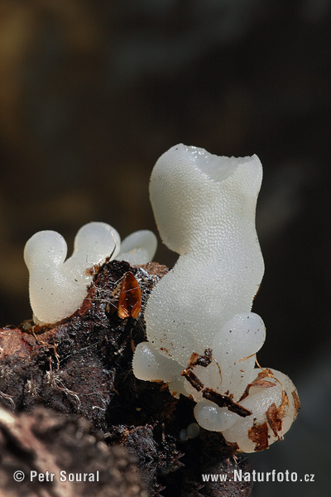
Q: length the small white fungus at pixel x=74, y=271 please
A: 16 millimetres
B: 26 millimetres
A: A
Q: What depth does the camera see the orange-brown plant fragment at pixel x=129, y=297 at?
A: 110 millimetres
B: 77 millimetres
C: 156 millimetres
A: B
Q: Distance, the small white fungus at pixel x=74, y=271 to the orange-brown plant fragment at pixel x=129, y=297, in mm?
A: 8 millimetres
